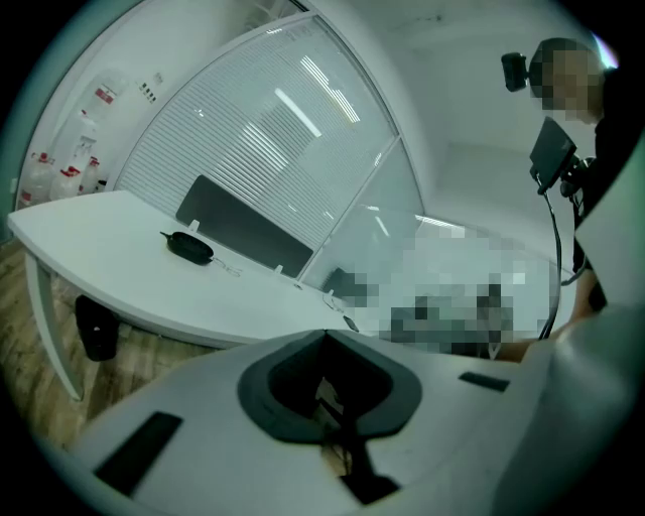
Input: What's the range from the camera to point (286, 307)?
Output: About 23.0 in from the camera.
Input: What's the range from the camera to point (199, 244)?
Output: About 18.3 in from the camera.
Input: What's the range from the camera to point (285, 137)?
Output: About 26.7 in from the camera.
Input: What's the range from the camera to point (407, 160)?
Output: About 52.2 in from the camera.
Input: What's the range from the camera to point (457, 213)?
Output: About 66.8 in from the camera.
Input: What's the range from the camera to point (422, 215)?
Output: About 76.3 in from the camera.
